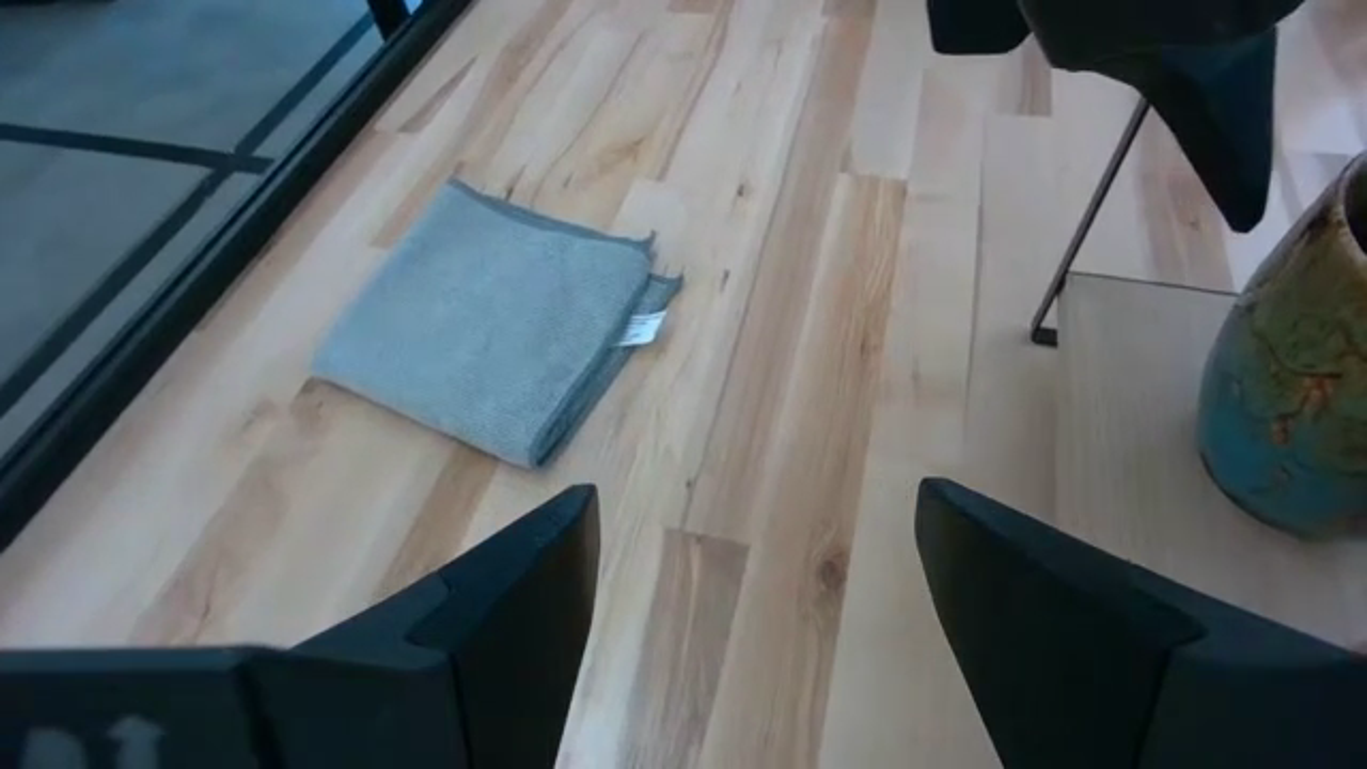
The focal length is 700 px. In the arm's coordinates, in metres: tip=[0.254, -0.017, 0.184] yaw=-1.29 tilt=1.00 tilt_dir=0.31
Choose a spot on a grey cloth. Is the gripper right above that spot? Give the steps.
Grey cloth: pixel (473, 340)
Going straight down, the gripper lands at: (739, 752)
Gap right in the image ≈ -0.137 m
Gap up in the image ≈ 0.199 m
Image right, in the arm's axes = (cos(yaw), sin(yaw)) = (cos(-1.29), sin(-1.29)) = (0.277, -0.961)
Image up, in the arm's axes = (-sin(yaw), cos(yaw)) = (0.961, 0.277)
Move = gap right × image right + gap up × image up = -0.137 × (0.277, -0.961) + 0.199 × (0.961, 0.277) = (0.153, 0.187) m
Target = tip + move = (0.254, -0.017) + (0.153, 0.187) = (0.407, 0.170) m
Length of the move = √(0.153² + 0.187²) = 0.242 m
Lined up (within 0.02 m)? 0.242 ≥ 0.02, so no
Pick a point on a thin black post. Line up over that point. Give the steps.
Thin black post: pixel (1041, 334)
Going straight down, the gripper lands at: (739, 752)
Gap right in the image ≈ 0.168 m
Gap up in the image ≈ 0.195 m
Image right, in the arm's axes = (cos(yaw), sin(yaw)) = (cos(-1.29), sin(-1.29)) = (0.277, -0.961)
Image up, in the arm's axes = (-sin(yaw), cos(yaw)) = (0.961, 0.277)
Move = gap right × image right + gap up × image up = 0.168 × (0.277, -0.961) + 0.195 × (0.961, 0.277) = (0.234, -0.107) m
Target = tip + move = (0.254, -0.017) + (0.234, -0.107) = (0.488, -0.124) m
Length of the move = √(0.234² + (-0.107)²) = 0.257 m
Lined up to begin with (within 0.02 m)? 0.257 ≥ 0.02, so no
